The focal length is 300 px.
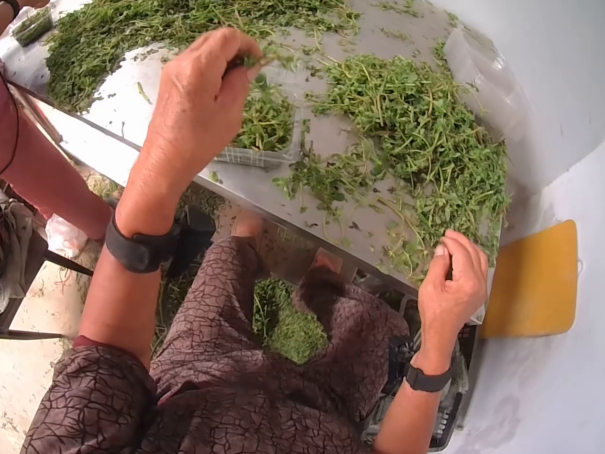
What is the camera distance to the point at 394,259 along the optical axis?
0.324 meters

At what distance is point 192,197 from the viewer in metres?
0.921

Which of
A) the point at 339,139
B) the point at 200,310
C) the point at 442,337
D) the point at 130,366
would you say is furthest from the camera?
the point at 200,310

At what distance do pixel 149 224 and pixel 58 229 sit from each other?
103.6 centimetres

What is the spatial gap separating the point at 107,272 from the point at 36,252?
0.643 m

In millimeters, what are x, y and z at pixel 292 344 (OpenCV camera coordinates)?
(-25, 400, 945)

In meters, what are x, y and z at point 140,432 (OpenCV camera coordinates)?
(-0.117, 0.161, 0.160)

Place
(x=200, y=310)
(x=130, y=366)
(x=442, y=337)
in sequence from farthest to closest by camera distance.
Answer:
(x=200, y=310) > (x=442, y=337) > (x=130, y=366)

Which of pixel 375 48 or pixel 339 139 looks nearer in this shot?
pixel 339 139

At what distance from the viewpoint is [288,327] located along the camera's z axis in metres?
0.972

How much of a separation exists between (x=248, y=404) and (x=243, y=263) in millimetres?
241

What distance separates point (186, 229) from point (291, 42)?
0.373 meters

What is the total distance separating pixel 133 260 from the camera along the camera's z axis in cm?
18.4

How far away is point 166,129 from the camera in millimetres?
166

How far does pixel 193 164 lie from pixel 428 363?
313mm

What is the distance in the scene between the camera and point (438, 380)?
285 millimetres

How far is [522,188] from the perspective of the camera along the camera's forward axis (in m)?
0.935

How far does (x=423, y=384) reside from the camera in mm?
289

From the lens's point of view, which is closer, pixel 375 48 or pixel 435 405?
pixel 435 405

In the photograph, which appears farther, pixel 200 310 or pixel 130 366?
pixel 200 310

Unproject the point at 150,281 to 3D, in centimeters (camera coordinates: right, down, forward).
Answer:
(-12.8, 4.8, 22.4)

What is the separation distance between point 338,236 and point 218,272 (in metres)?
0.217

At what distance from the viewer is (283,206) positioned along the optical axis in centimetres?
32.0
